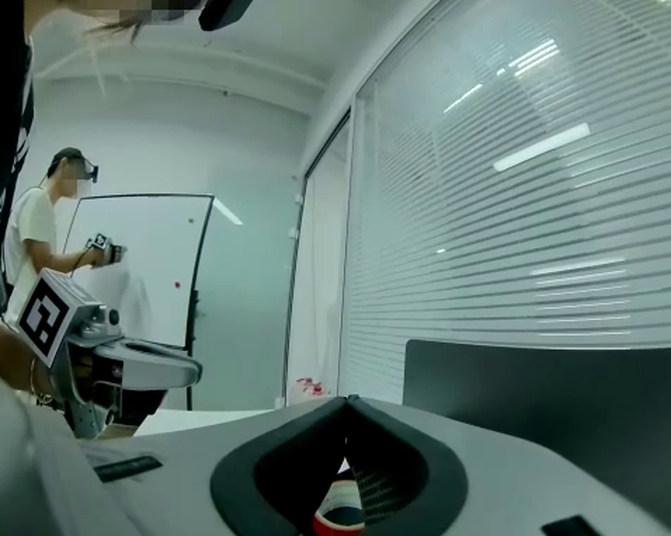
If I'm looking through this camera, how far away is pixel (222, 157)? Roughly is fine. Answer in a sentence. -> From where the picture was taken, pixel (222, 157) is about 169 cm away.
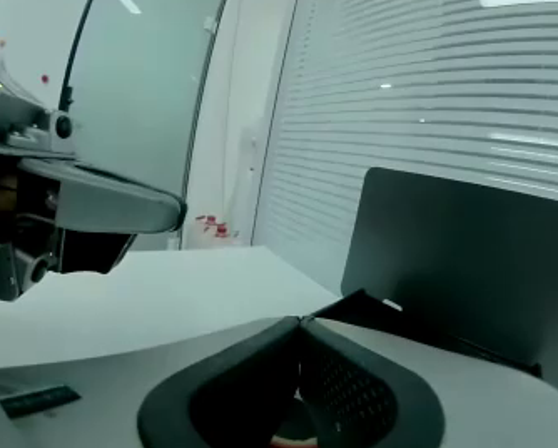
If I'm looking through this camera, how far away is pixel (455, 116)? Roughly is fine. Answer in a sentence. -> From where the picture was taken, pixel (455, 116) is about 30 cm away.
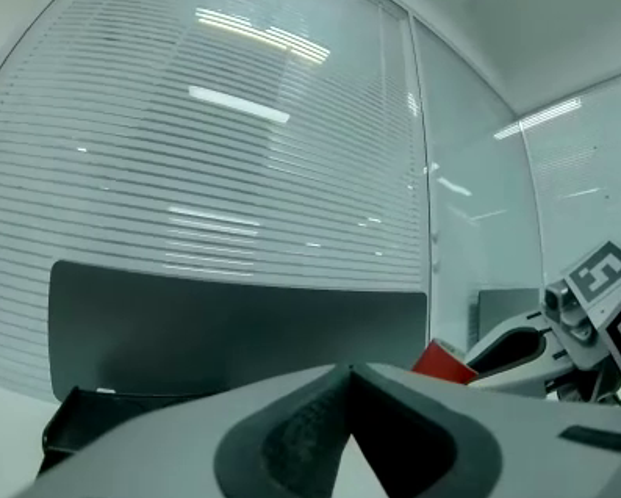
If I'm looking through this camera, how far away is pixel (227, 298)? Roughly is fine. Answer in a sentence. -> From where the picture was taken, pixel (227, 298) is about 39 cm away.
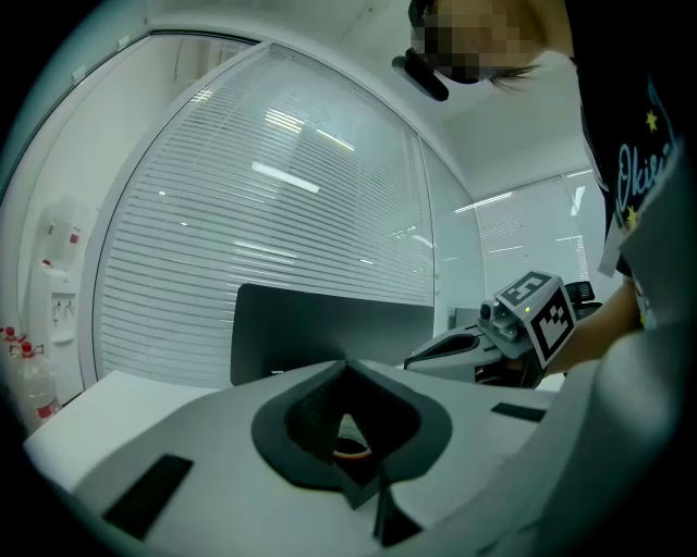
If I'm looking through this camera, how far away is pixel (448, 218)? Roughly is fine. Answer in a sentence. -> From where the picture was taken, pixel (448, 218) is about 106 cm away.
